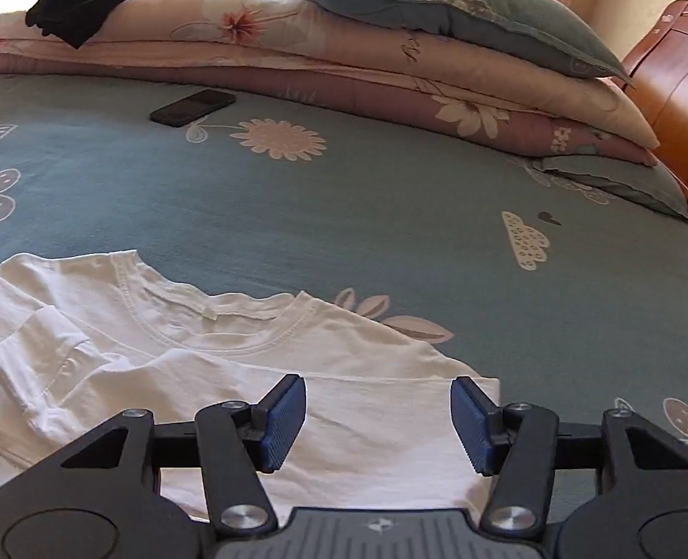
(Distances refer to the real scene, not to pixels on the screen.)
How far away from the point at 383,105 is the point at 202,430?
2.721 ft

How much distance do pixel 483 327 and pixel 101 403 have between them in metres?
0.356

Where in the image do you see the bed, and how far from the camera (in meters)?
[395,205], 0.595 meters

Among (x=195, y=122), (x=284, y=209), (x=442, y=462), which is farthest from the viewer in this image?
(x=195, y=122)

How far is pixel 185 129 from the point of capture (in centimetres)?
66.5

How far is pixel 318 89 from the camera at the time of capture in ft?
2.680

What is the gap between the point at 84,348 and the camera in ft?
1.077

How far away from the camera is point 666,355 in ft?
1.505

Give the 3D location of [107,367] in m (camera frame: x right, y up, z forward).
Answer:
(-0.190, -0.070, 0.323)

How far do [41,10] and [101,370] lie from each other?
81.0cm

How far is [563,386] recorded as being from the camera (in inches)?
15.60

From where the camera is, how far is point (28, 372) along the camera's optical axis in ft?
0.969

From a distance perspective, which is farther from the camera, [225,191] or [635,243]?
[635,243]

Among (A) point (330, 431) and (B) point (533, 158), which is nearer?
(A) point (330, 431)

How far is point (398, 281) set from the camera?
472 millimetres

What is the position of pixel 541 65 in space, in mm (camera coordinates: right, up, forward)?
(390, 434, 779)

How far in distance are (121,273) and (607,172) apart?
2.964ft

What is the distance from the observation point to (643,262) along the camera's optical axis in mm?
623
